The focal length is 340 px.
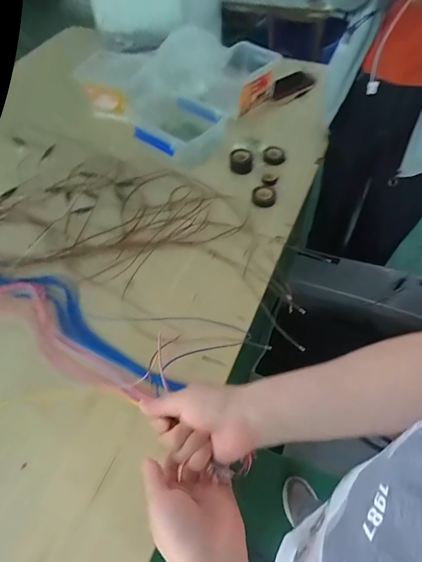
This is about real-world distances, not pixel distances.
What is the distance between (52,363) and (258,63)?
984 millimetres

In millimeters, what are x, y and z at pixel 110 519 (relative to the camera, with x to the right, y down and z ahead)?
(-146, 345, 487)

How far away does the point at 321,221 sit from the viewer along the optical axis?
1315 mm

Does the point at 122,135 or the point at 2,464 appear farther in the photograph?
the point at 122,135

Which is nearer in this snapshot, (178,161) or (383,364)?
(383,364)

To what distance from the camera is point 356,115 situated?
0.728 meters

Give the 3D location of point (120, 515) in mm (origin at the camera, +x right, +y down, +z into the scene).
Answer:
(-132, 343, 492)

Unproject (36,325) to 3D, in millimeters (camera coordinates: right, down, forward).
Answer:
(-333, 85, 642)

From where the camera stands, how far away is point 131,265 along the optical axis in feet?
2.342

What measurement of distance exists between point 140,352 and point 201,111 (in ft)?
2.196

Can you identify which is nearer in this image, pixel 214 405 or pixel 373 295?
pixel 214 405

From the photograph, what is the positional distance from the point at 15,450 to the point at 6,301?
0.286m

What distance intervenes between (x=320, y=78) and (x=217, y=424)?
3.651ft

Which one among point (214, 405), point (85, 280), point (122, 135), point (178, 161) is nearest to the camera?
point (214, 405)

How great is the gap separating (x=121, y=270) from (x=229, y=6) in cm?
154.8

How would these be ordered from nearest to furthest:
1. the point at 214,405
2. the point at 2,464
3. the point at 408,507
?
the point at 408,507, the point at 214,405, the point at 2,464

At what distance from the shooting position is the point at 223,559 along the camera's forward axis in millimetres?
249

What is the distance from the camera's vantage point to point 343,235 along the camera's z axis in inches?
54.09

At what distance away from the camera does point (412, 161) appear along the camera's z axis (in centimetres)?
90.5

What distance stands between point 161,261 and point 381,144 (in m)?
0.624

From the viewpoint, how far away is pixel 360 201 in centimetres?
116.1

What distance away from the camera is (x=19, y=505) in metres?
0.489

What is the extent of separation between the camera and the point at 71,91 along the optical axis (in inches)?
43.59
